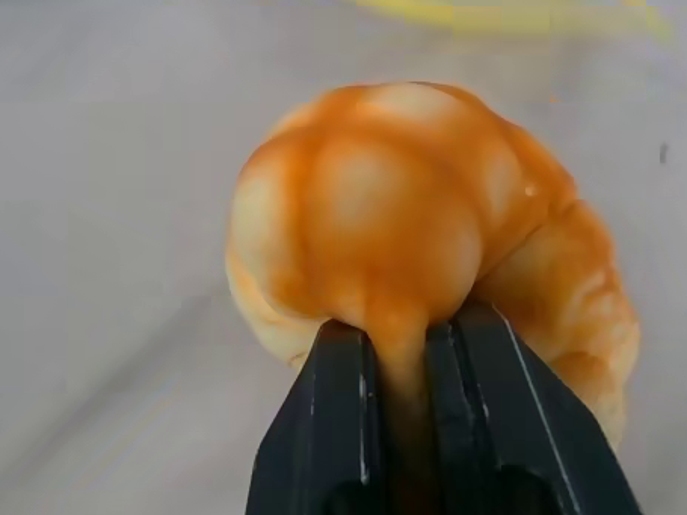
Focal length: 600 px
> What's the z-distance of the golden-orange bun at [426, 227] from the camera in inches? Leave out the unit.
3.1
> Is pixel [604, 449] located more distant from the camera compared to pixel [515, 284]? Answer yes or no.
No.
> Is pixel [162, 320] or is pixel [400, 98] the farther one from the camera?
pixel [162, 320]
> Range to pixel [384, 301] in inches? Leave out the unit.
3.0
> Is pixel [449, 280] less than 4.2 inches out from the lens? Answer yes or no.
Yes.
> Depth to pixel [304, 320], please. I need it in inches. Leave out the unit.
3.5
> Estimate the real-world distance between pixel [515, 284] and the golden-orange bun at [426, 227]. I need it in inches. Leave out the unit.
1.0
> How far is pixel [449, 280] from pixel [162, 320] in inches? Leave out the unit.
4.2
